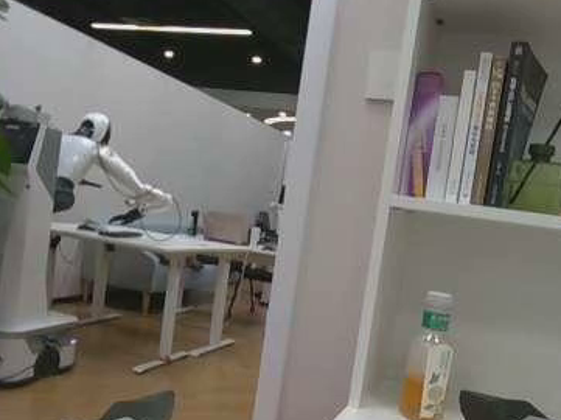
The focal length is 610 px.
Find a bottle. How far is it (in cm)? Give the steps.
Pixel: (431, 353)
Edges: (408, 352), (451, 361)
Apparent span = √((451 - 408)² + (361 - 352)²) = 44 px
Actual span ≈ 6.5 cm
Distance from the camera = focal length · actual span / apparent span = 610 · 6.5 / 44 = 90.1 cm
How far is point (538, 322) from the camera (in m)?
1.099
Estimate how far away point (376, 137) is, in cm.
118.9
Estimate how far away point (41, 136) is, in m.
2.785
